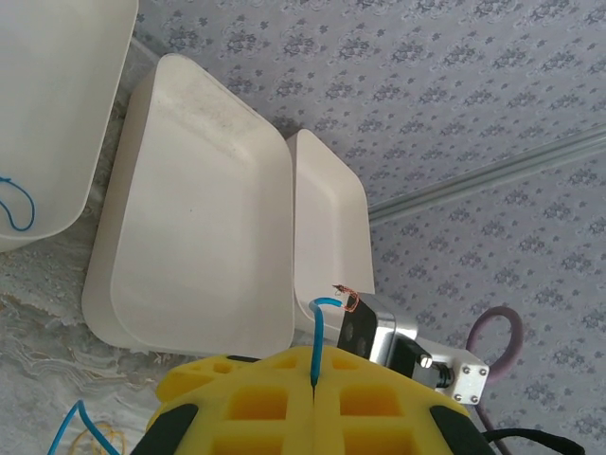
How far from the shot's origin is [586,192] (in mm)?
763

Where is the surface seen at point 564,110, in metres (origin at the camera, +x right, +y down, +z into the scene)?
(0.502, -0.229, 0.717)

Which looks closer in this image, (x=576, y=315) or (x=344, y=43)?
(x=344, y=43)

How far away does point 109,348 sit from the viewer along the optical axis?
14.66 inches

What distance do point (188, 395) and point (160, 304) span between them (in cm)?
39.5

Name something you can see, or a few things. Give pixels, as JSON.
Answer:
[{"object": "thin blue cable", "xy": [317, 336]}]

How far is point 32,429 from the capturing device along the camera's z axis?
305mm

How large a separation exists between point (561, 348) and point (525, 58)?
0.535 metres

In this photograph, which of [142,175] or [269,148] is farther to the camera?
[269,148]

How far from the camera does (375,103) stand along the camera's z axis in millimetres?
684

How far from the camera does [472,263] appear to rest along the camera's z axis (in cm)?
85.5

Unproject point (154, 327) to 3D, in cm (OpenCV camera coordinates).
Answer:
(-17.2, 11.2, 41.5)

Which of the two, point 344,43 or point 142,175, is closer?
point 142,175

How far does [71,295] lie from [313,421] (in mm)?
379

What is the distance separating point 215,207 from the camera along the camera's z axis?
54.8 cm

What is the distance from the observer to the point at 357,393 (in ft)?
0.232

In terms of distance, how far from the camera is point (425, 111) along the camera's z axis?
0.707 metres

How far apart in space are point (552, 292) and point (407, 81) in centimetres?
51.1
